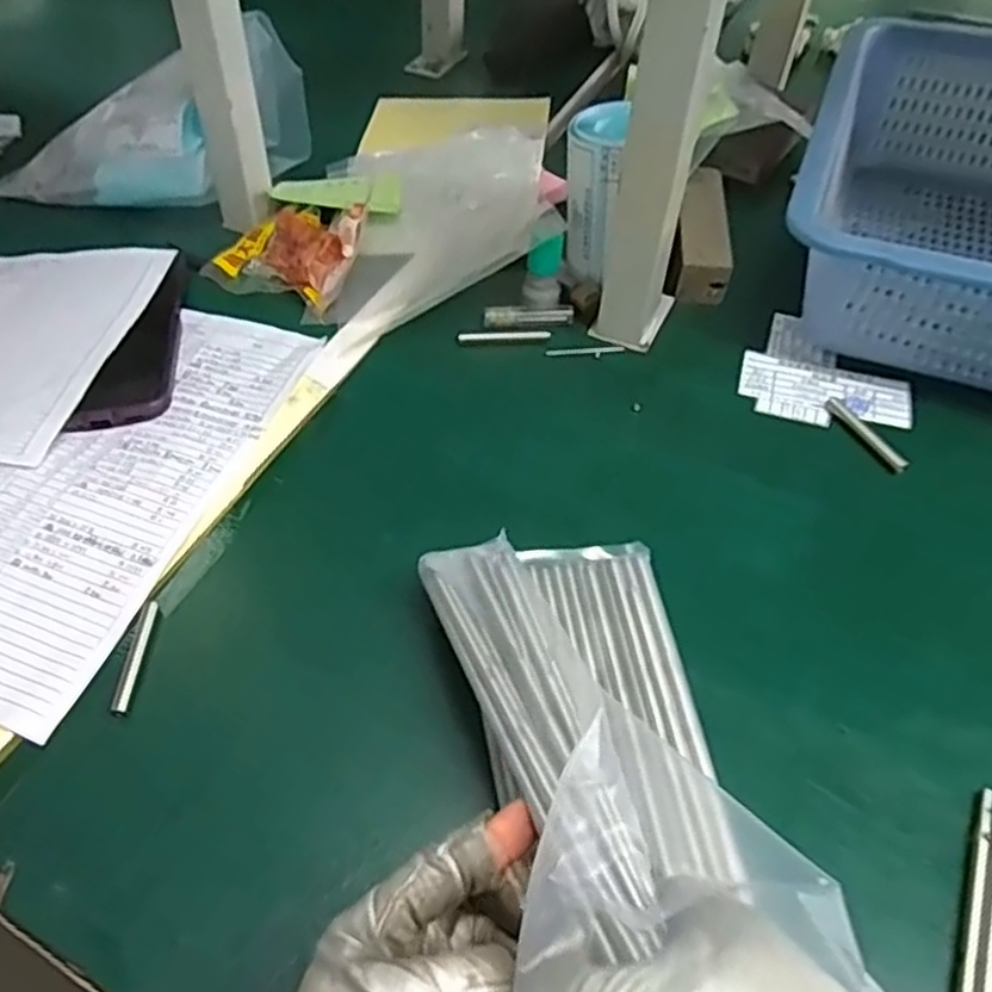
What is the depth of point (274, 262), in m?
0.559
